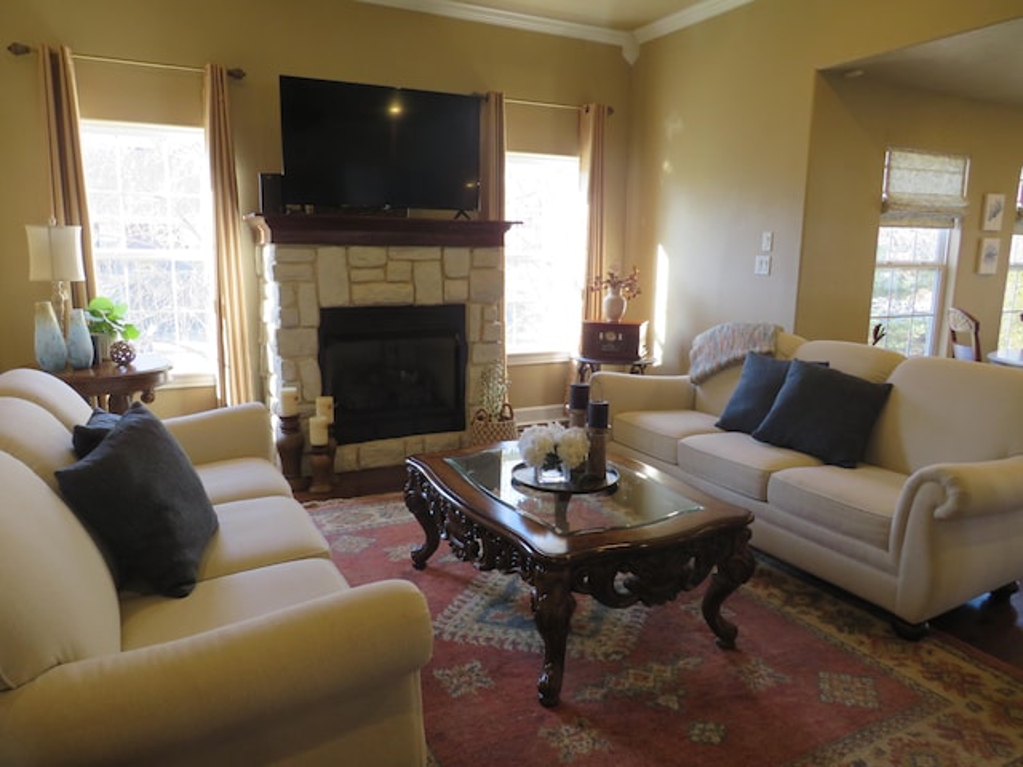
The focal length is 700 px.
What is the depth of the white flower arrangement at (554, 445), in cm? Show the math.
Edges: (517, 444), (589, 447)
Physical span ≈ 25.0 cm
Span in the image = √((589 - 517)² + (447 - 444)²) = 72 px
Distance = focal length × physical span / span in the image = 700 × 25.0 / 72 = 243.1 cm
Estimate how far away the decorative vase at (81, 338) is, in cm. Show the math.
Edges: (76, 308), (82, 369)
Physical span ≈ 30.3 cm
Span in the image = √((82 - 76)² + (369 - 308)²) = 61 px
Distance = focal length × physical span / span in the image = 700 × 30.3 / 61 = 347.7 cm
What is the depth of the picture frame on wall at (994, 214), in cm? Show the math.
Edges: (995, 193), (991, 231)
Physical span ≈ 29.0 cm
Span in the image = √((995 - 991)² + (231 - 193)²) = 38 px
Distance = focal length × physical span / span in the image = 700 × 29.0 / 38 = 534.2 cm
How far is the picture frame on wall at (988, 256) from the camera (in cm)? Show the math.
Edges: (990, 237), (986, 275)
Physical span ≈ 29.7 cm
Span in the image = √((990 - 986)² + (275 - 237)²) = 38 px
Distance = focal length × physical span / span in the image = 700 × 29.7 / 38 = 547.1 cm
